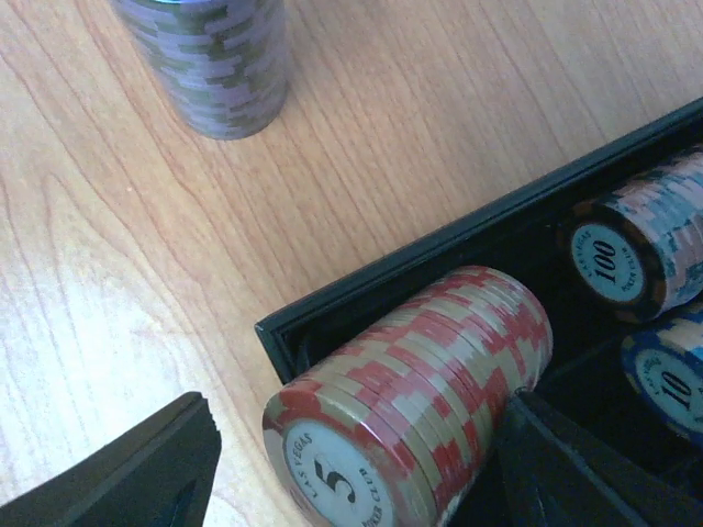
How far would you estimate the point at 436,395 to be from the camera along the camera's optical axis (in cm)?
8.1

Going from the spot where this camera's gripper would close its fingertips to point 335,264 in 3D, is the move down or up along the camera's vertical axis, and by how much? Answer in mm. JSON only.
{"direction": "up", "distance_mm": 33}

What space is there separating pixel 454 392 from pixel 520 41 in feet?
0.463

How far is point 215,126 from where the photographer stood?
133 millimetres

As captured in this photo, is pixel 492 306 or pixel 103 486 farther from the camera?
pixel 492 306

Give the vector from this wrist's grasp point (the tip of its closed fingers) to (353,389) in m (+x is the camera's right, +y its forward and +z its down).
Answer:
(-0.001, -0.018, -0.011)

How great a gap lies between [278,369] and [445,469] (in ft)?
0.170

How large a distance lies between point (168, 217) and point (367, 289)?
7.3 cm

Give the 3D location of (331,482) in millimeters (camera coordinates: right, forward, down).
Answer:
(-4, 83, 43)

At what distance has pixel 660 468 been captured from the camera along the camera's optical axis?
0.430 feet

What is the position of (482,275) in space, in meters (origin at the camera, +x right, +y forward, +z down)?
(0.035, 0.114, 0.003)

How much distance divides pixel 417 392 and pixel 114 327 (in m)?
0.104

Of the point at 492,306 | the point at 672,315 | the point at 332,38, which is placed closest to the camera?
the point at 492,306

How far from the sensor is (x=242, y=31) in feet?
0.298

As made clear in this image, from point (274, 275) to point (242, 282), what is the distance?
0.011 metres

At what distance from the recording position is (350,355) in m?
0.087

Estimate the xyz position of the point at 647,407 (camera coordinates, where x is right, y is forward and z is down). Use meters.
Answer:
(0.100, 0.144, 0.049)

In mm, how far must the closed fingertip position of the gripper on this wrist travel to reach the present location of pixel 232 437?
61

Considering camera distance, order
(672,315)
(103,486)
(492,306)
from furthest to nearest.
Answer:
(672,315), (492,306), (103,486)

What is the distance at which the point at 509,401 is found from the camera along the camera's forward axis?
0.091 metres

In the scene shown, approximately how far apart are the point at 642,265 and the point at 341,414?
0.095 metres

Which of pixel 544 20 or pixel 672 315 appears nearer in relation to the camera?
pixel 672 315

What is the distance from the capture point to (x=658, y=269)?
111 mm

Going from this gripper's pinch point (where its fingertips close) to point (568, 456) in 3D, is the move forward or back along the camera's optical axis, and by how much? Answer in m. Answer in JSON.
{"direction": "back", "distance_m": 0.022}

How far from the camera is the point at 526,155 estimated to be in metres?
0.157

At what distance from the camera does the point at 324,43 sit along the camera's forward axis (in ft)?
0.499
